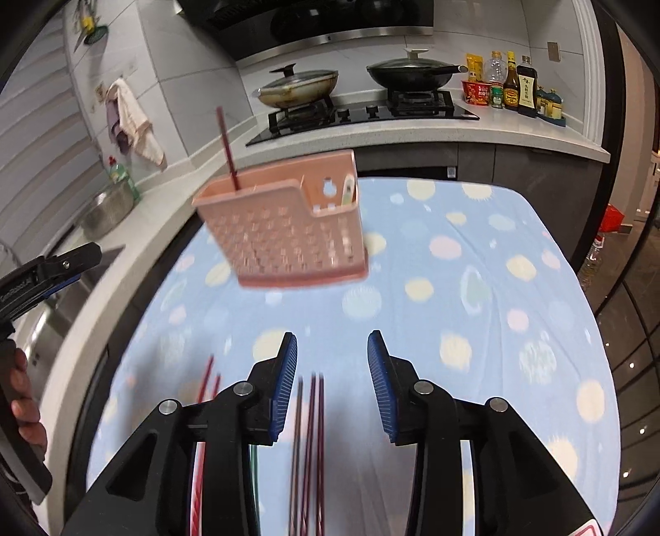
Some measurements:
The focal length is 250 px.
Depth of pixel x=371, y=480 from the viewer?
1: 6.4 inches
2: 11.9 inches
1

What depth does the camera see pixel x=515, y=390 at?
1: 13.0 inches
2: 7.1 inches
3: 3.9 inches
2

What distance separates pixel x=151, y=393 from the camera?
1: 16.4 inches
2: 9.8 inches
2

Distance from camera: which is greater, pixel x=312, y=122 or pixel x=523, y=335?
1: pixel x=523, y=335
2: pixel x=312, y=122
2

Tell me the distance from the viewpoint to pixel x=278, y=287.
1: 61.9 inches
2: 28.7 inches
3: 13.3 inches
4: 6.1 inches
3

what's the real distance pixel x=515, y=390 to pixel x=371, y=480
1: 11.3 inches
2: 6.2 inches
2

